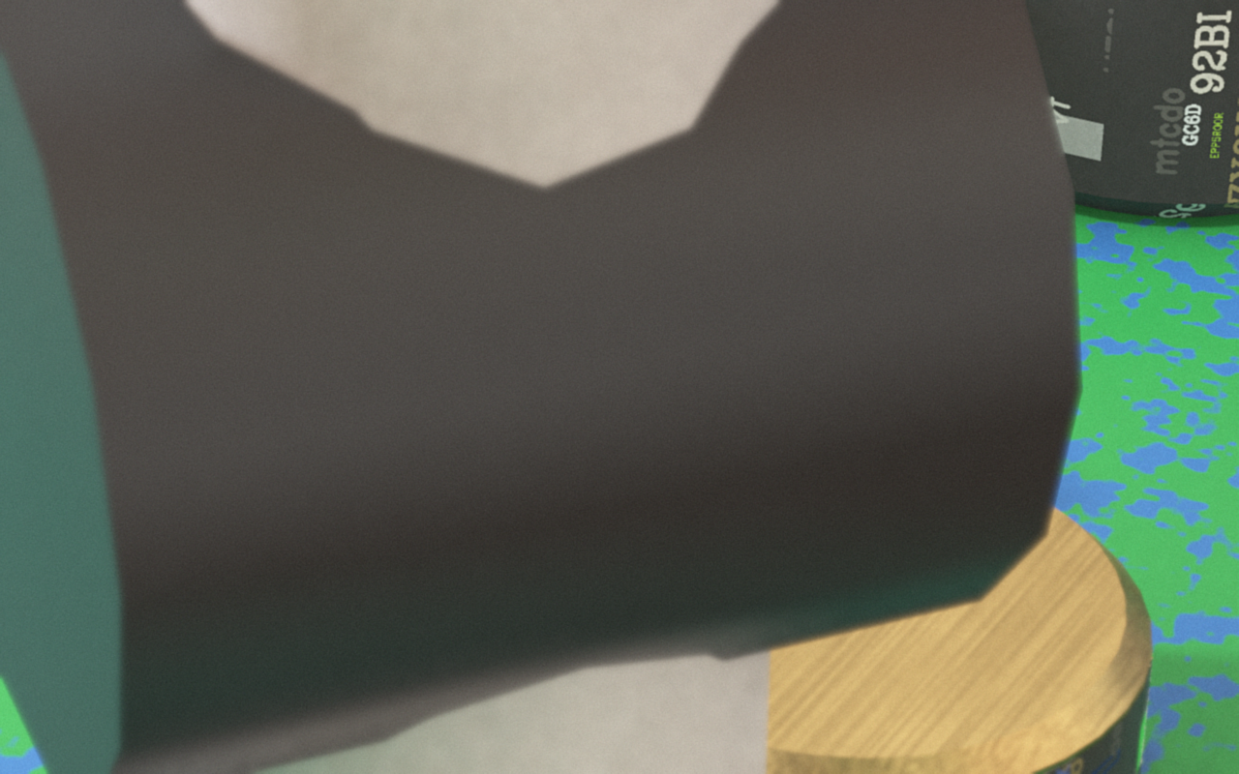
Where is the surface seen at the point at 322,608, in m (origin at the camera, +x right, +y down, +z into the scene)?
(-0.025, 0.019, 0.317)

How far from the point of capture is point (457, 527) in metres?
0.317

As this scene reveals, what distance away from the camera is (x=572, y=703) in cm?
34.4

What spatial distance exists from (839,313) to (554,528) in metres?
0.031

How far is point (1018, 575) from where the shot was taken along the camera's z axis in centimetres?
52.2

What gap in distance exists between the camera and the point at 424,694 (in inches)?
13.11

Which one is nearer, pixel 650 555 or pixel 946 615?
pixel 650 555

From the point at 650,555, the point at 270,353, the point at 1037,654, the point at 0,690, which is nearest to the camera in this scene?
the point at 270,353

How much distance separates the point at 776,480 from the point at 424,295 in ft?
0.127

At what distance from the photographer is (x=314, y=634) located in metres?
0.319

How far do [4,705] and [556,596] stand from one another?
0.242m

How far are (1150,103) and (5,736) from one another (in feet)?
0.810

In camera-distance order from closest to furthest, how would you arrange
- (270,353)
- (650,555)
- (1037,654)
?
(270,353), (650,555), (1037,654)

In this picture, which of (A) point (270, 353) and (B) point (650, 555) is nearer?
(A) point (270, 353)

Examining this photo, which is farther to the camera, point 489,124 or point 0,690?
point 0,690

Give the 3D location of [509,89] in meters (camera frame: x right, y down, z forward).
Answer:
(-0.009, -0.025, 0.311)

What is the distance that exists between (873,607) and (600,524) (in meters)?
0.041

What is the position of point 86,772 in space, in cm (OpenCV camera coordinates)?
(-4.8, 3.5, 33.5)

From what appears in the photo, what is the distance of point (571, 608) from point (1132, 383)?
1.053 ft

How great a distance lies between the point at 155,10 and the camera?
314mm

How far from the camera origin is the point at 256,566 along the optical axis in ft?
1.018

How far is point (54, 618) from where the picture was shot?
335 millimetres

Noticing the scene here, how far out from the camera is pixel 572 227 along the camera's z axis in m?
0.316
